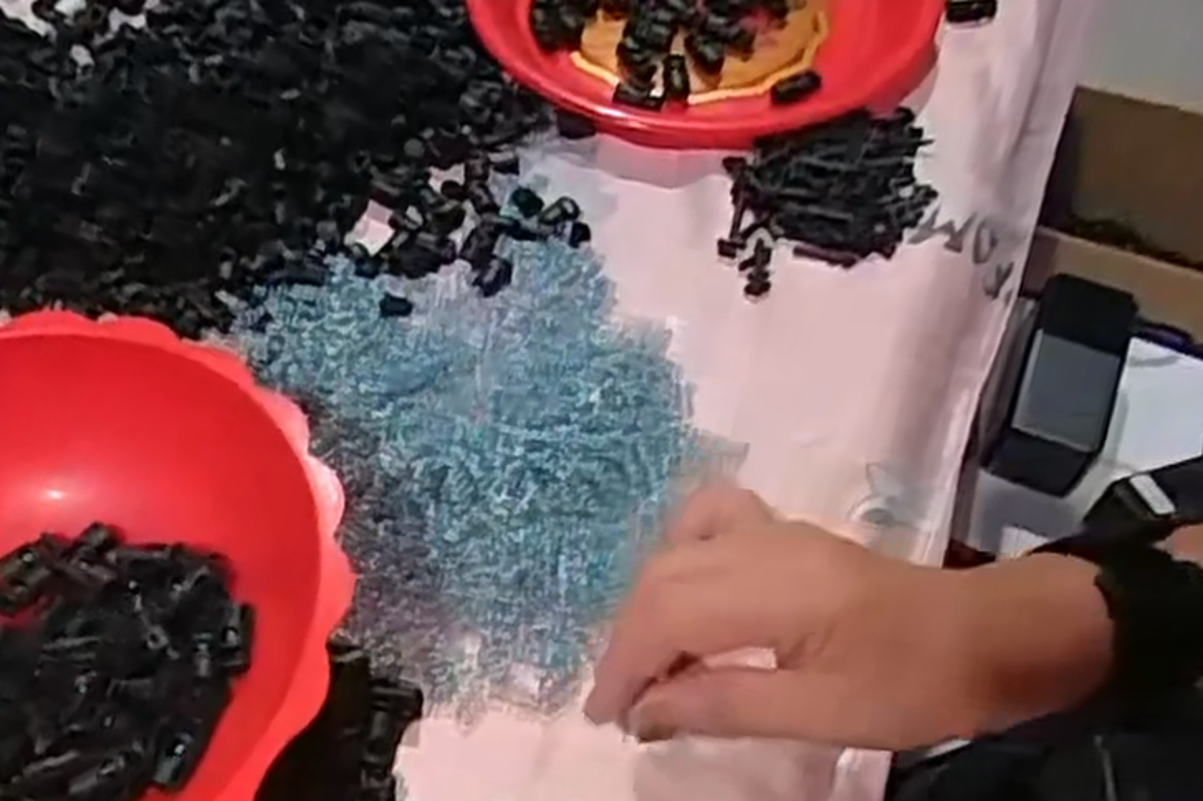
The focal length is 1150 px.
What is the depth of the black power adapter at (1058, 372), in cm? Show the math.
Endpoints: (1091, 281), (1028, 488)
Physical size ≈ 13.0 cm
Apparent size = √((1091 - 1028)² + (488 - 281)²) = 216 px
Distance from the camera = focal length × physical size / apparent size = 1150 × 13.0 / 216 = 69.2 cm
